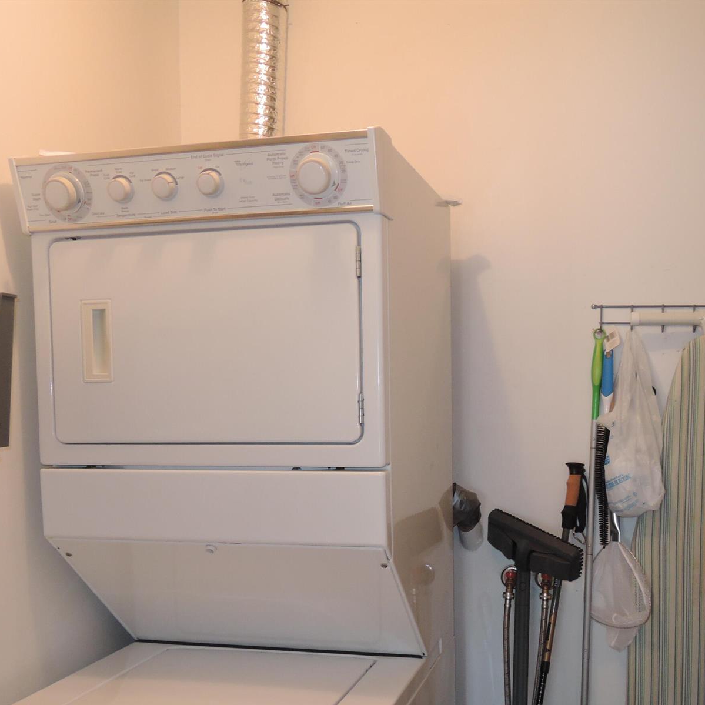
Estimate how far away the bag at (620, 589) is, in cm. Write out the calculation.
Edge pixels: (620, 542), (620, 650)
Actual size ≈ 27.6 cm
Size in pixels = 650 - 542 = 108 px
Focal length ≈ 830 px
Distance from the camera = focal length * actual size / size in pixels = 830 * 27.6 / 108 = 212.1 cm
